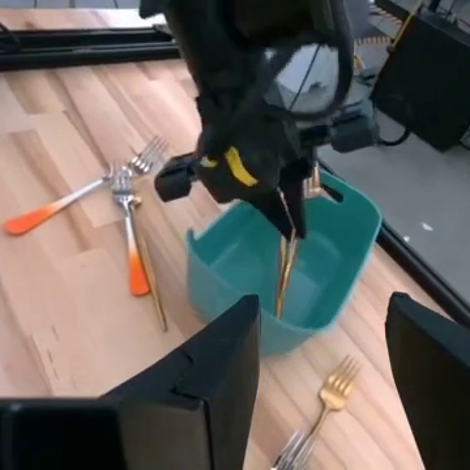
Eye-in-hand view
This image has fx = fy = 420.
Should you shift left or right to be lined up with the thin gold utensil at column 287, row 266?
Left

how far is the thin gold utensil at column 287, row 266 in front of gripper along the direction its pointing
~293 mm

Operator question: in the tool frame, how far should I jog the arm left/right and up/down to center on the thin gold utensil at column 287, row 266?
11 mm to the left, then 121 mm down

